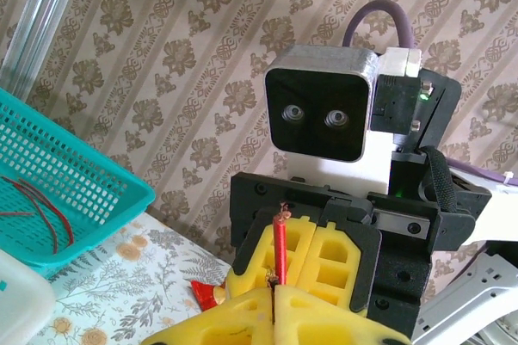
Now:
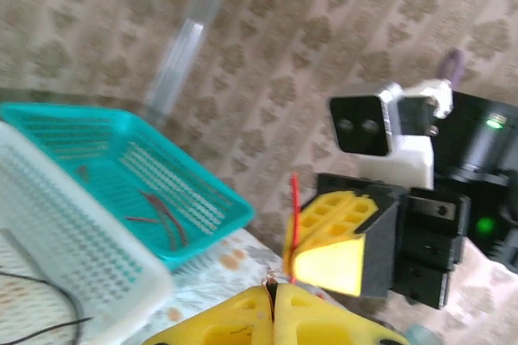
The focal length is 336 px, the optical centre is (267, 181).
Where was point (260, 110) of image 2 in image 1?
[155, 78]
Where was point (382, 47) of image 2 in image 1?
[284, 13]
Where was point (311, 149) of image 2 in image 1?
[214, 121]
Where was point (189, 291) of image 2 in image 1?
[81, 293]
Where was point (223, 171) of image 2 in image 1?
[115, 148]
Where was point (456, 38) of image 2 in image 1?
[354, 9]
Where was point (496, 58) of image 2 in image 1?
[389, 32]
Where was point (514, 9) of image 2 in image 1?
out of view
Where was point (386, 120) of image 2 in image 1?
moved
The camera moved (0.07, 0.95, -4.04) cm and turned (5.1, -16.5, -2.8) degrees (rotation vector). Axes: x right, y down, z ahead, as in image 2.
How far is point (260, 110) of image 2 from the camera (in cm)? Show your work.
Same point in image 1: (155, 78)
Lens distortion: small
Corrected for the turn = (155, 78) rotated by (-5.1, 16.5, 2.8) degrees = (261, 112)
Disparity in y = 112 − 110 = 2 px, too small to triangulate
Depth by eye ≈ 75.4 cm
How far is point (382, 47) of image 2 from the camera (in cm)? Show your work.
Same point in image 1: (284, 13)
Lens distortion: small
Corrected for the turn = (284, 13) rotated by (-5.1, 16.5, 2.8) degrees = (390, 44)
Disparity in x = 390 − 382 = 8 px, too small to triangulate
Depth by eye ≈ 64.6 cm
